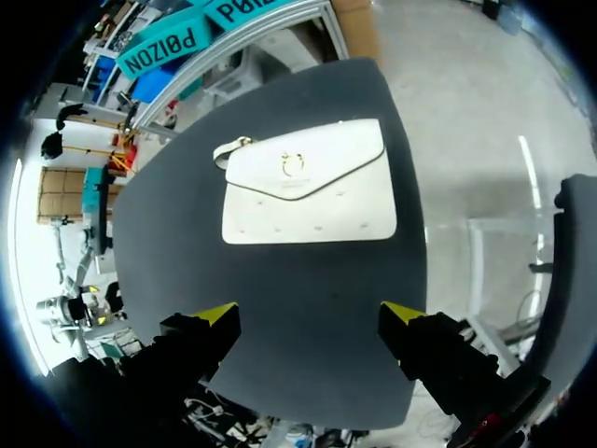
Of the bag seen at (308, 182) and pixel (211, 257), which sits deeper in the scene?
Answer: pixel (211, 257)
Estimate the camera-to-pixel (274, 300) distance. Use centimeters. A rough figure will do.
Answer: about 28 centimeters
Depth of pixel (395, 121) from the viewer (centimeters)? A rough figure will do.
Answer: about 21 centimeters
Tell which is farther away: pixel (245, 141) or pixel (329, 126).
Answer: pixel (245, 141)
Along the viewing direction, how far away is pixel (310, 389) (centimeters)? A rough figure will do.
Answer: about 26 centimeters
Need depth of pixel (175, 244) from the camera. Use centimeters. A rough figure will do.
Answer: about 37 centimeters
